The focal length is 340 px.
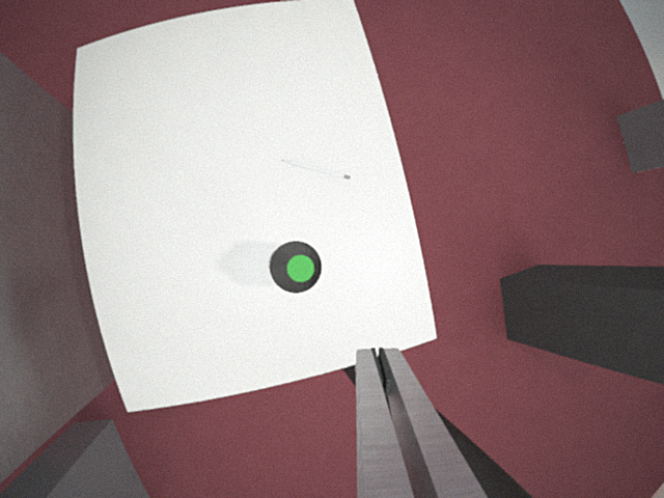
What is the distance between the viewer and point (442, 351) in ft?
5.396

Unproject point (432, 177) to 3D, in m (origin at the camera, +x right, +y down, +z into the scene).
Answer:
(0.505, -0.358, 1.653)

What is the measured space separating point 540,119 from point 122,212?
2.303 metres

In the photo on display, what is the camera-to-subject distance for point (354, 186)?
584 millimetres

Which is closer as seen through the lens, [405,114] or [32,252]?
[32,252]

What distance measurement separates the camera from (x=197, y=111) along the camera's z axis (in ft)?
1.745

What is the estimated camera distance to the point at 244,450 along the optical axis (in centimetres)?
143.1

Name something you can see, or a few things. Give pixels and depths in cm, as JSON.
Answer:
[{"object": "bottle", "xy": [295, 267], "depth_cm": 38.2}]

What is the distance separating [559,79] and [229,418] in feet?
9.862

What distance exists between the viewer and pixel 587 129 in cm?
195.3

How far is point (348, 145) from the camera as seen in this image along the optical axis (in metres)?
0.584

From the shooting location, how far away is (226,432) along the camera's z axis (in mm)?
1418

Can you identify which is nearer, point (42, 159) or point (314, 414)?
point (42, 159)

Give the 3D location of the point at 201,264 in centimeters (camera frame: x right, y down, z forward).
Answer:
(-21.2, 2.4, 53.0)

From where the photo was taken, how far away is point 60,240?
619 mm

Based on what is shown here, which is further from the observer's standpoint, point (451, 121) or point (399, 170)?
point (451, 121)

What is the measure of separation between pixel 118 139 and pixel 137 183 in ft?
0.307

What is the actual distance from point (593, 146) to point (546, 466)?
2405 mm
